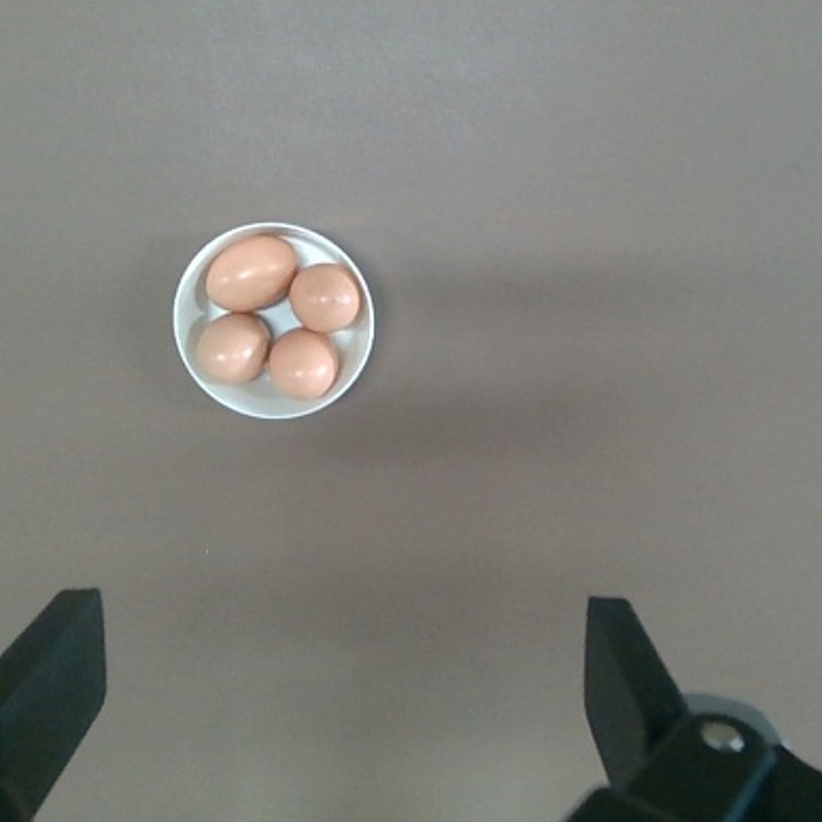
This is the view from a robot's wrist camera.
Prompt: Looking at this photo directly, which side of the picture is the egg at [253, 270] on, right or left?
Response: left

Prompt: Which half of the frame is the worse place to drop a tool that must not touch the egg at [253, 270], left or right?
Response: left

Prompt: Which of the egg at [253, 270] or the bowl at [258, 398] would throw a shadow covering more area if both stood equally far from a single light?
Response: the bowl

